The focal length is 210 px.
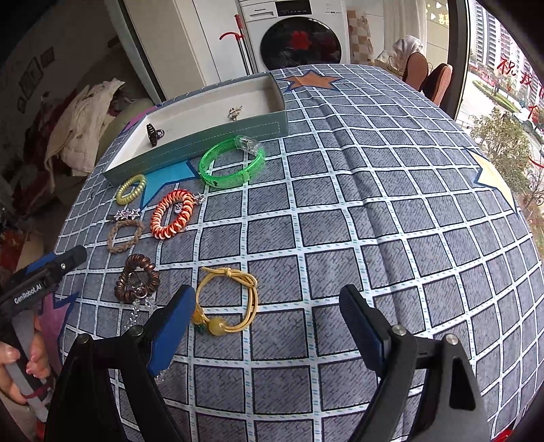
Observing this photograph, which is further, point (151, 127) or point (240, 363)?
point (151, 127)

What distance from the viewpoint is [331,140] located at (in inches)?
8.76

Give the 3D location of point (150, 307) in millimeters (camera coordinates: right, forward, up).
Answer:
(-101, 154, -66)

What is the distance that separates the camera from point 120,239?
0.208 metres

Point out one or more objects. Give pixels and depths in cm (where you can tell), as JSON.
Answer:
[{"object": "grey checked cloth", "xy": [340, 221], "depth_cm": 16.3}, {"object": "yellow cord bracelet", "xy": [252, 299]}, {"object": "teal tray", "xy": [204, 142], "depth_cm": 23.7}]

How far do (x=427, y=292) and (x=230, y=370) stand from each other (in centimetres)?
15.3

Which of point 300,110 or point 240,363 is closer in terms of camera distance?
point 240,363

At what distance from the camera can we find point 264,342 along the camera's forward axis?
127 millimetres

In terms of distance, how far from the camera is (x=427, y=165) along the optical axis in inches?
7.04

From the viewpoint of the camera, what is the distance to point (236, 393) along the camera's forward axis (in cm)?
10.9

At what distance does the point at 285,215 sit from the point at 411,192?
128 millimetres

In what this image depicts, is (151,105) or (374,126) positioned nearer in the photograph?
(374,126)

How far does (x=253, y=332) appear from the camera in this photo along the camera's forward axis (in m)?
0.132

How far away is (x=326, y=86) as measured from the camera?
12.79 inches

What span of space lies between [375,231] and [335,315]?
75mm

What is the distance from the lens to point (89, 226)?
24.2 centimetres

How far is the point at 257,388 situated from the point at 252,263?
0.305 feet

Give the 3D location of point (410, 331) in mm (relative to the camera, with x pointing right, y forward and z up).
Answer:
(99, 106, -68)
